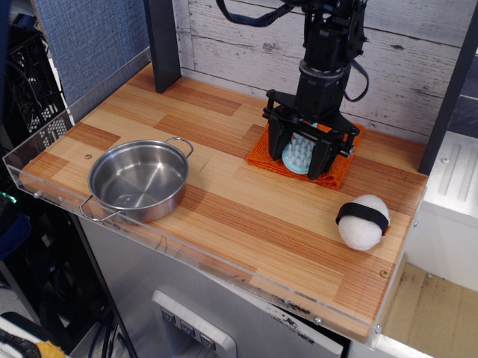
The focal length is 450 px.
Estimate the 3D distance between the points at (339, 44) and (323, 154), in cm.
10.2
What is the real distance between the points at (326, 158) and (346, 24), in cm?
12.2
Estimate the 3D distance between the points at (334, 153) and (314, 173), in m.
0.029
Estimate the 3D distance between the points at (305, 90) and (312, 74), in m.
0.024
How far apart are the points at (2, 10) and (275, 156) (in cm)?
36.1
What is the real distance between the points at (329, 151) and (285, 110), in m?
0.064
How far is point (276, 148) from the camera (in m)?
0.470
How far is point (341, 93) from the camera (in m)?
0.439
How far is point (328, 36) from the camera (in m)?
0.380
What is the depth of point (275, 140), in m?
0.461
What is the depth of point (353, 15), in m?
0.359
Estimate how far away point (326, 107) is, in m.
0.424
